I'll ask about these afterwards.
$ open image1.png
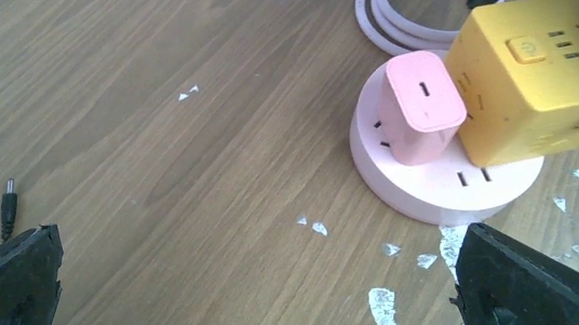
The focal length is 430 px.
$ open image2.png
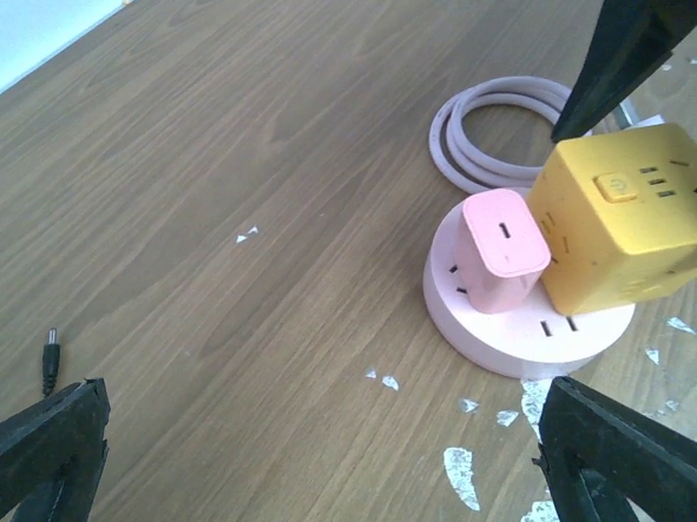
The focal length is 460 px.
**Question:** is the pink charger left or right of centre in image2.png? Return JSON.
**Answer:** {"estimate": "right"}

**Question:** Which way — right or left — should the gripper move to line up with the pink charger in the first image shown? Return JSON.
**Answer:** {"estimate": "right"}

